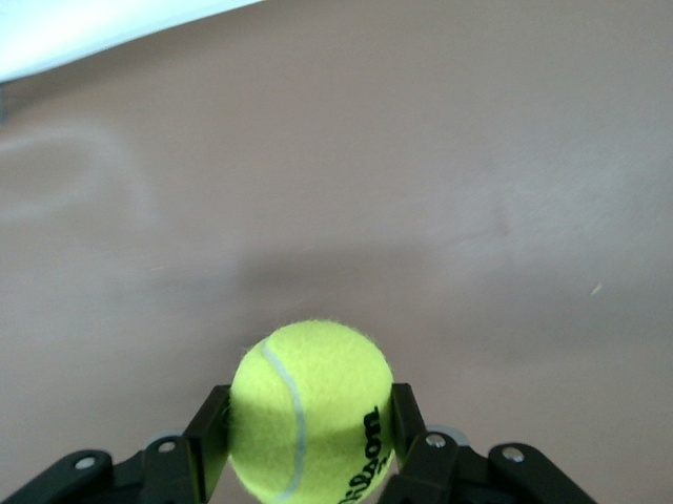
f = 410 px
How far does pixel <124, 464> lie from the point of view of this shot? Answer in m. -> 0.113 m.
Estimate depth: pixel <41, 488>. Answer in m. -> 0.095 m.
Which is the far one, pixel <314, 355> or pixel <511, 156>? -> Pixel <511, 156>.
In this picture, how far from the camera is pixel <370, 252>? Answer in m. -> 0.306 m.
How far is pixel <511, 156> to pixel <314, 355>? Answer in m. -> 0.226 m.
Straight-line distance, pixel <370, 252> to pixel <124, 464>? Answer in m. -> 0.219 m.
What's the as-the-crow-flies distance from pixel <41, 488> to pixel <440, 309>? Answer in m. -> 0.250 m.
